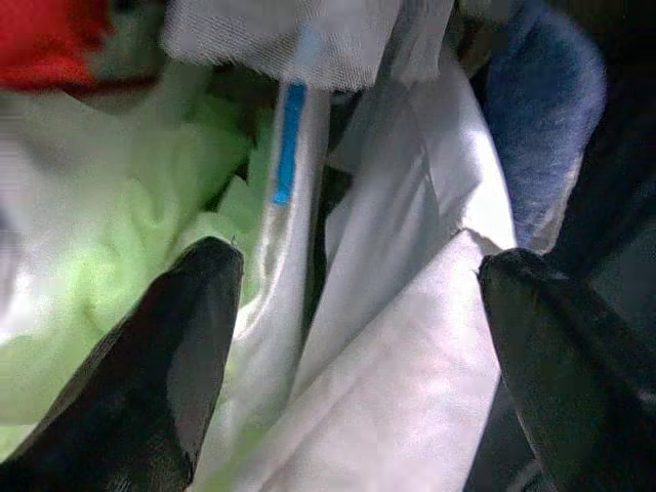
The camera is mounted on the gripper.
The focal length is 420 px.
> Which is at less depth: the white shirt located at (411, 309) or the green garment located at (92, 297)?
The white shirt.
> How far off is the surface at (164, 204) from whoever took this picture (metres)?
About 0.249 metres.
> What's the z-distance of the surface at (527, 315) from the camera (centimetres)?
About 8.1 centimetres.
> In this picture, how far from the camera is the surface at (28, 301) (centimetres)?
About 19.9 centimetres.
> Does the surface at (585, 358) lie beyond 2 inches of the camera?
Yes.
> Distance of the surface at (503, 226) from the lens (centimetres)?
About 14.0 centimetres.
